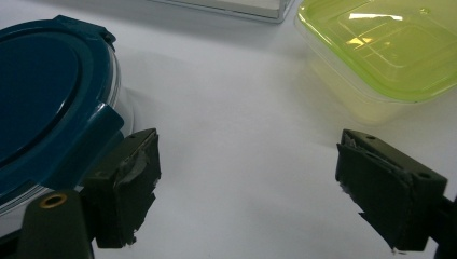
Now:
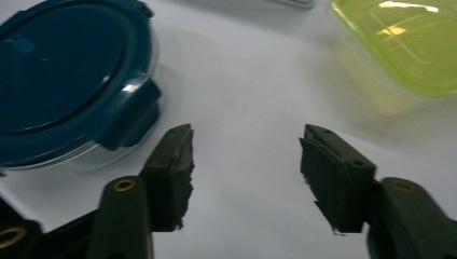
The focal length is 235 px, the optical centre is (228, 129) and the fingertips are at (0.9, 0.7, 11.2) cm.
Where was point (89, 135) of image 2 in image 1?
[35, 178]
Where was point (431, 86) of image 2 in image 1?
[410, 91]
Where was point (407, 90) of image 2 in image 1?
[386, 96]
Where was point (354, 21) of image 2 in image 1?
[323, 31]
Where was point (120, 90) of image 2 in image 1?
[74, 120]
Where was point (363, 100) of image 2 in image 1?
[343, 110]
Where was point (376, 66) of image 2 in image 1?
[352, 74]
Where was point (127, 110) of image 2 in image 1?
[83, 143]
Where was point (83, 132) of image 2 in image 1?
[28, 174]
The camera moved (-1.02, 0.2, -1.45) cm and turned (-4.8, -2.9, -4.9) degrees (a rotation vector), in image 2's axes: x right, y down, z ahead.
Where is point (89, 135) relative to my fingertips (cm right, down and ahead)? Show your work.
Match in image 1: (35, 178)
Lens distortion: small
With the camera's turn undone = (35, 178) rotated by (4.8, 2.9, 4.9) degrees = (54, 141)
Shift in x = 54 - 89 = -35 px
Pixels from centre = 54 - 228 = -174 px
Depth = (focal length * move right - pixels from centre * move ahead) / shift = (235 * (-1.02) - (-174) * (-1.45)) / (-35) = (-239.7 - 252.3) / (-35) = -492 / (-35) = 14.1 cm
Right of the camera = (x - centre x) * depth / focal length = (89 - 228) * 14.1 / 235 = -8.3 cm
Down from the camera = (y - centre y) * depth / focal length = (135 - 129) * 14.1 / 235 = 0.4 cm
From the fingertips = (right, down, depth) - fingertips = (-8.3, 0.4, 14.1) - (0.9, 0.7, 11.2) = (-9.2, -0.3, 2.9) cm
Between the fingers? no
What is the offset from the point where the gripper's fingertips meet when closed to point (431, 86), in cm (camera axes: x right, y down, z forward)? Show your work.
Match in image 1: (410, 91)
Lens distortion: small
With the camera's turn undone = (410, 91) rotated by (4.8, 2.9, 4.9) degrees = (436, 86)
Shift in x = 436 - 431 = 5 px, too small to triangulate
Depth by eye ≈ 13.9 cm
Right of the camera ≈ 12.2 cm
Down from the camera ≈ -2.5 cm
From the fingertips = (right, down, depth) - fingertips = (12.2, -2.5, 13.9) - (0.9, 0.7, 11.2) = (11.3, -3.2, 2.7) cm
Between the fingers? no
